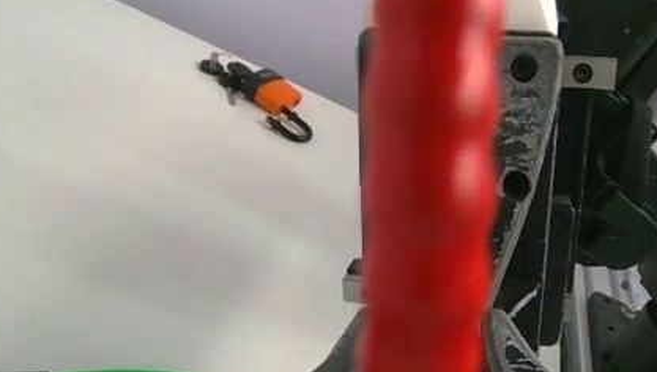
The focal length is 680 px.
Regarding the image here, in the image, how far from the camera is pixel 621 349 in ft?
1.564

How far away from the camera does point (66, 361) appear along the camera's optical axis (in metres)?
0.364

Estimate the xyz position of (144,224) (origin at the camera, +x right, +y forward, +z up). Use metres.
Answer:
(-0.118, 0.473, -0.027)

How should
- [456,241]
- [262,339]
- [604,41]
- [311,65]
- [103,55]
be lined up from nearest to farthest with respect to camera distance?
[456,241] → [604,41] → [262,339] → [103,55] → [311,65]

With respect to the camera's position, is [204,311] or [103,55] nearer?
[204,311]

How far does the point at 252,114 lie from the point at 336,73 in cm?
14.9

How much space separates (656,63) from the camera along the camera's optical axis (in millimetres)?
269

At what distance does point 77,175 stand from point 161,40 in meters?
0.260

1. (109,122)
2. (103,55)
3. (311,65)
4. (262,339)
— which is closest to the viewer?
(262,339)

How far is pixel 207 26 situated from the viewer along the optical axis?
30.75 inches

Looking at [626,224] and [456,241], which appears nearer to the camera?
[456,241]

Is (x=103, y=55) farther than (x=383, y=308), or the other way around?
(x=103, y=55)

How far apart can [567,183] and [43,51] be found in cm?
51.8

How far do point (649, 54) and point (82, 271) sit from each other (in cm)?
33.0

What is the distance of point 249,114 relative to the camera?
0.649 m

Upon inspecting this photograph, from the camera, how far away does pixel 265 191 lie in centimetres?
55.2

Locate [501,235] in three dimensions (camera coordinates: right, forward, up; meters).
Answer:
(0.046, 0.174, -0.013)

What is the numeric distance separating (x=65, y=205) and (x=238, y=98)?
23.7cm

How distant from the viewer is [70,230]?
44.5 centimetres

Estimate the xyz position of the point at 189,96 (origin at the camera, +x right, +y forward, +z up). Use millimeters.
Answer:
(-118, 637, 77)

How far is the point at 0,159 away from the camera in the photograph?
1.579ft

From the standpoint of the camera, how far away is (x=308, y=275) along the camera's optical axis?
48.1cm
